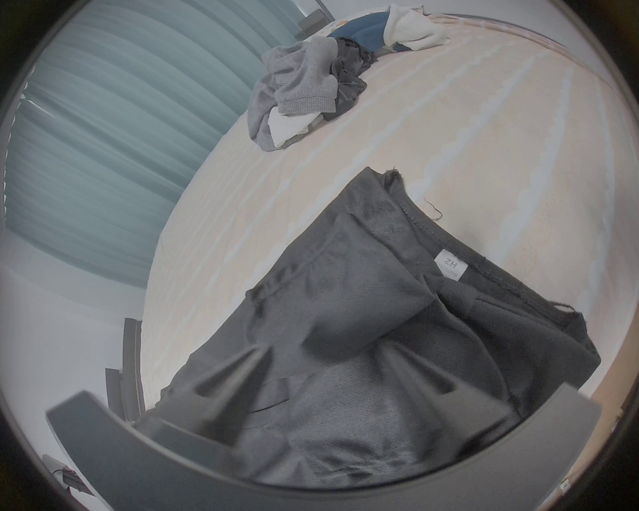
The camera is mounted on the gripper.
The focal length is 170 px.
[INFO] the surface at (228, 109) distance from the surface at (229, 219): 1.298 metres
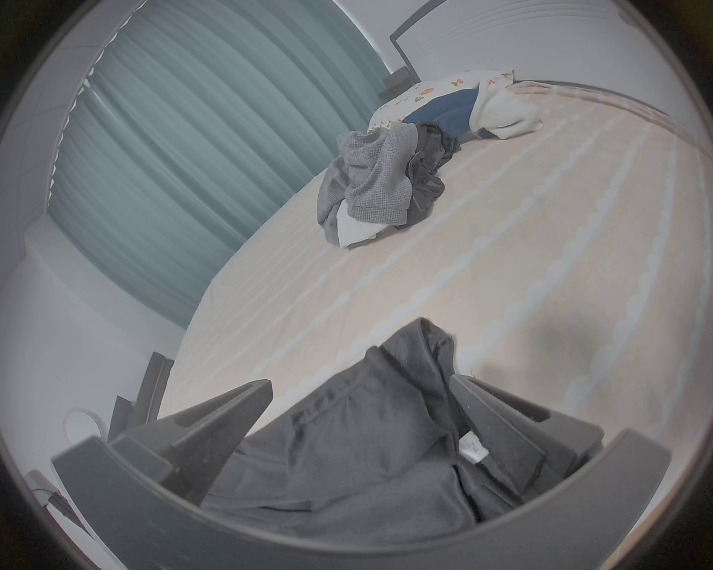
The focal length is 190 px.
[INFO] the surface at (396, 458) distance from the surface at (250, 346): 0.335 metres
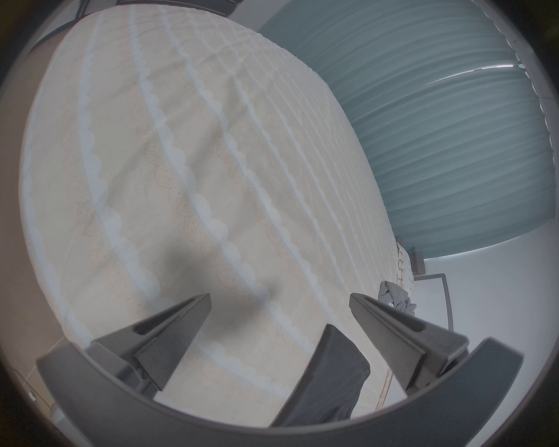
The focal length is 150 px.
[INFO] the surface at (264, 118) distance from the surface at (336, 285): 0.334 metres
